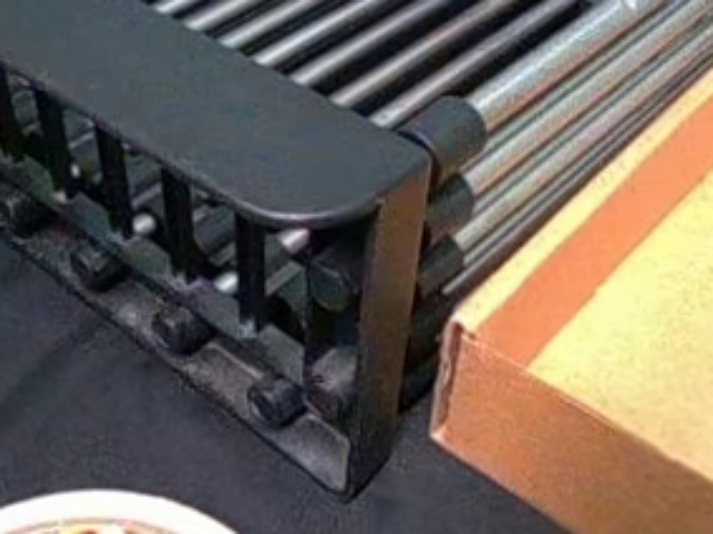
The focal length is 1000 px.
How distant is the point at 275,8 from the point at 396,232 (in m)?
0.20

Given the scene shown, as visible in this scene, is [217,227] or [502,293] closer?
[502,293]

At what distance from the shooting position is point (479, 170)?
0.657ft

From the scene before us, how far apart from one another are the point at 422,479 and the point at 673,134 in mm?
108

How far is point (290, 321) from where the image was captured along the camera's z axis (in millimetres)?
237

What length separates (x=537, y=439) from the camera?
0.20 m

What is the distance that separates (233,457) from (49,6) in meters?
0.10

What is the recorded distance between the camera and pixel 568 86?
222 mm

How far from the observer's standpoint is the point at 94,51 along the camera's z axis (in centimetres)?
18.1

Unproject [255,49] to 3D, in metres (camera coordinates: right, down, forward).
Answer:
(-0.034, -0.072, 0.333)

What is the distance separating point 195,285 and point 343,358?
54 mm

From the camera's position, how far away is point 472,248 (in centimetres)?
21.4

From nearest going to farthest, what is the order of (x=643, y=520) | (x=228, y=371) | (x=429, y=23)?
(x=643, y=520)
(x=228, y=371)
(x=429, y=23)

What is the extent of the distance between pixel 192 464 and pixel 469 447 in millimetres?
62

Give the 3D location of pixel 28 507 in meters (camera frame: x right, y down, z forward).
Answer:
(-0.067, 0.049, 0.196)

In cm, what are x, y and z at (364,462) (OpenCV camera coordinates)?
(0.1, 4.1, 20.7)

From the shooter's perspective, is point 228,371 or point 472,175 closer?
point 472,175

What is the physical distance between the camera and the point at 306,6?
0.34m

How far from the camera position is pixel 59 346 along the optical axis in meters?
0.24

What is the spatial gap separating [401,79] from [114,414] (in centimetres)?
14.8

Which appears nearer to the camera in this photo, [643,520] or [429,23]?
[643,520]

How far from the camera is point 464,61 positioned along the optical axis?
31.8 cm

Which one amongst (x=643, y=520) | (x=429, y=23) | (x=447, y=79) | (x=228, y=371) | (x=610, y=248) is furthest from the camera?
(x=429, y=23)
